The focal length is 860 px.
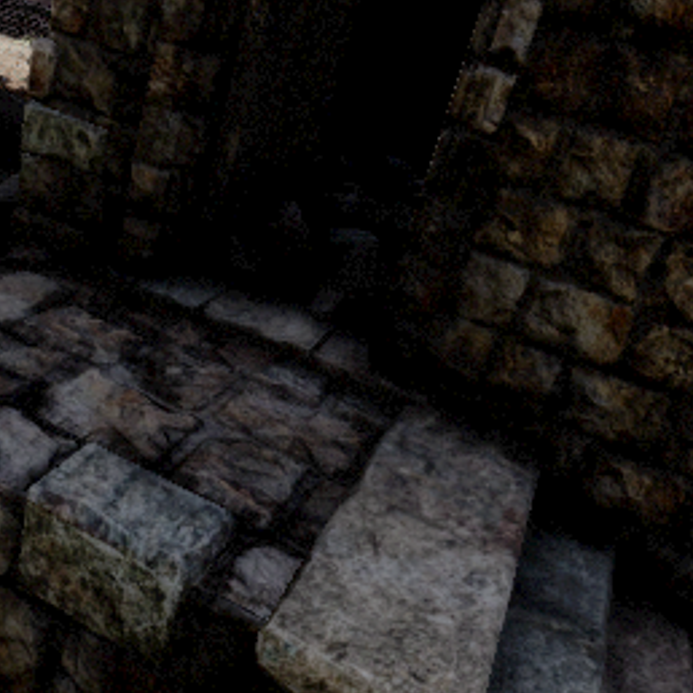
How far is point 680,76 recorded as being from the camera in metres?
4.43

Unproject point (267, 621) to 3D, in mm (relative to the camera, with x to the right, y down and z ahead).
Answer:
(-327, 1062, 3383)

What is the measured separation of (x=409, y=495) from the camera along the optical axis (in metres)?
4.41

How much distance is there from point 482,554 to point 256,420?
1359 mm

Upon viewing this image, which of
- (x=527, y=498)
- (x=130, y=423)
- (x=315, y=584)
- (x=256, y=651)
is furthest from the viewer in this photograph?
(x=527, y=498)

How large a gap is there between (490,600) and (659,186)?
228 cm

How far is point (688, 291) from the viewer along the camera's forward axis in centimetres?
476

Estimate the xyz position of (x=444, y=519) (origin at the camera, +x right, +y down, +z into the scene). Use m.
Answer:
(0.44, 0.83, 4.31)

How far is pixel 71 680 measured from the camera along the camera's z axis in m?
3.80

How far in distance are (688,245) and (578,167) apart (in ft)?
2.23

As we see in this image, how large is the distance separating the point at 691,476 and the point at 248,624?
285 centimetres

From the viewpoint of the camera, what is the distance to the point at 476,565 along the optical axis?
407 centimetres

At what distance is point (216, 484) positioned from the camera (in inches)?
160

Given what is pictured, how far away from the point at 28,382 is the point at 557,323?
9.60 ft

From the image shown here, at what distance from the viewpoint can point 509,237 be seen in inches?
194

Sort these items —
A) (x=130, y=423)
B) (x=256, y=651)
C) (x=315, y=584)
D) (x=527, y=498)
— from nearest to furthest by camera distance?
(x=256, y=651), (x=315, y=584), (x=130, y=423), (x=527, y=498)

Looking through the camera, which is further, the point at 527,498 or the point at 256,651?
the point at 527,498

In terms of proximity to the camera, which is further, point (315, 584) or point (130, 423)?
point (130, 423)

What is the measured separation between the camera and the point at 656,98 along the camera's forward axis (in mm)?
4494

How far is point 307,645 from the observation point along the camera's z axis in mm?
3306

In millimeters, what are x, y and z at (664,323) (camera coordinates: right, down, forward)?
(1661, -136, 4849)

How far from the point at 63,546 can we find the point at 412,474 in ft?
6.10

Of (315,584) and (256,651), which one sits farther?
(315,584)
